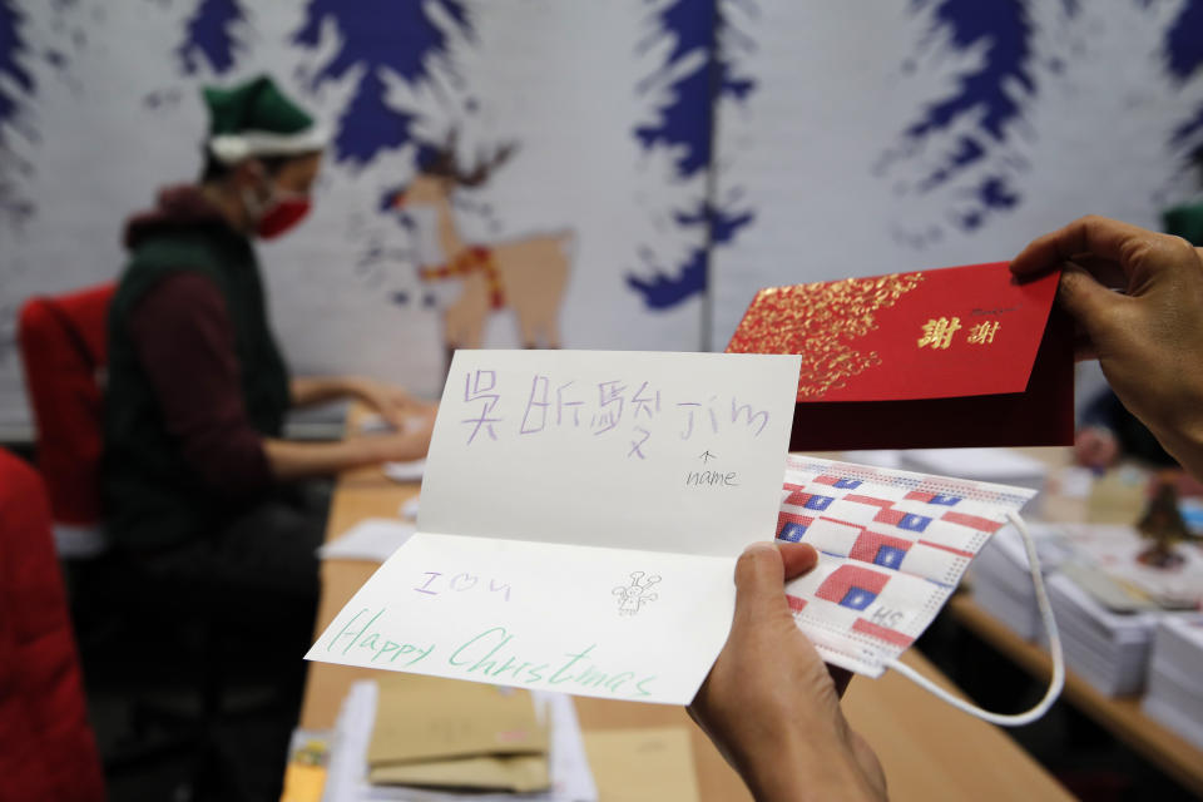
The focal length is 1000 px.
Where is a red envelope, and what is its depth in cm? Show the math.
Location: (922, 360)
Endpoints: (727, 347), (1073, 370)
Size in the image = sqrt((1073 - 727)**2 + (370 - 347)**2) = 347 px
Actual size ~ 16.3 cm
Depth = focal length * actual size / size in the image = 1000 * 16.3 / 347 = 47.0 cm
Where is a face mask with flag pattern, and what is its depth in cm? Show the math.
Location: (895, 562)
Endpoints: (782, 494), (1063, 664)
Size in the image = sqrt((1063 - 782)**2 + (664 - 494)**2) = 328 px
Actual size ~ 13.4 cm
Depth = focal length * actual size / size in the image = 1000 * 13.4 / 328 = 40.9 cm
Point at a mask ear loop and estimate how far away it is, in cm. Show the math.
Location: (1051, 650)
Endpoints: (979, 716), (1034, 543)
Size in the image = sqrt((1034 - 979)**2 + (716 - 543)**2) = 182 px
Actual size ~ 6.8 cm
Depth = focal length * actual size / size in the image = 1000 * 6.8 / 182 = 37.4 cm
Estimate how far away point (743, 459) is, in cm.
42.4
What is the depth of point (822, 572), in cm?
41.8
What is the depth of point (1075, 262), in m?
0.487
